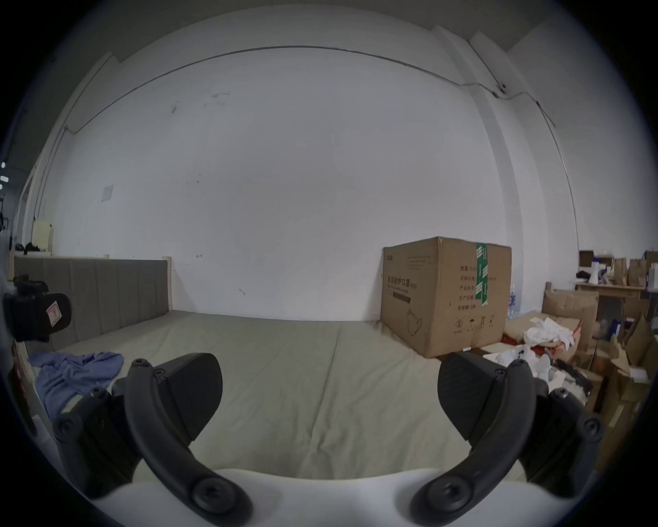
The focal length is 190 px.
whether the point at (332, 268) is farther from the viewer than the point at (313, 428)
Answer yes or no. Yes
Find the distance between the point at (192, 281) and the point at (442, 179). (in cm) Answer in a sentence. Between the point at (192, 281) and the point at (442, 179), the distance is 204 centimetres.
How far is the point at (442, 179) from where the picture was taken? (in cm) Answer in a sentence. Along the camera's viewing axis, the point at (442, 179) is 130 centimetres out.
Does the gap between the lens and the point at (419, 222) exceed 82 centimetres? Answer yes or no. Yes
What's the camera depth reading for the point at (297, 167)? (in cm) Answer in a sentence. In camera coordinates, the point at (297, 167) has a depth of 121 centimetres.
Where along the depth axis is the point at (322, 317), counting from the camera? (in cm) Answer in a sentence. Relative to the camera, the point at (322, 317) sits at a depth of 123 centimetres.
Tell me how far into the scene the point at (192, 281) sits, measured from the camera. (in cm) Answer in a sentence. The image puts the point at (192, 281) at a depth of 114 centimetres.
